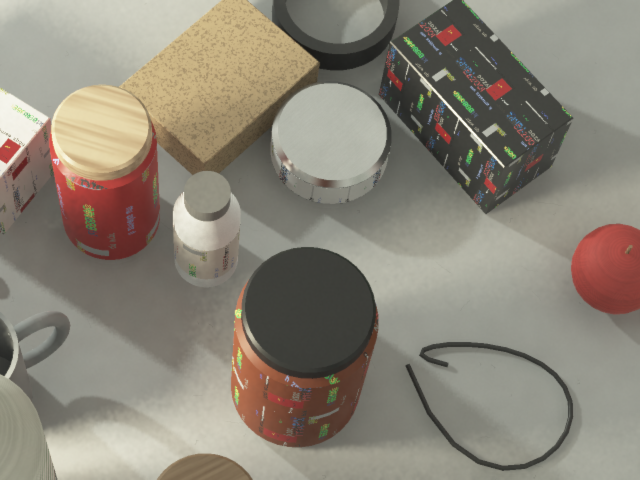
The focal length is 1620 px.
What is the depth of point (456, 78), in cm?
112.0
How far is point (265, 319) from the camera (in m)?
0.960
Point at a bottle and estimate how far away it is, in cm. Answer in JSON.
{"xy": [206, 230], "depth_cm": 105.0}
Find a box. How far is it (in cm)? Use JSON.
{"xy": [220, 85], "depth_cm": 115.0}
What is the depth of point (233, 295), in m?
1.126
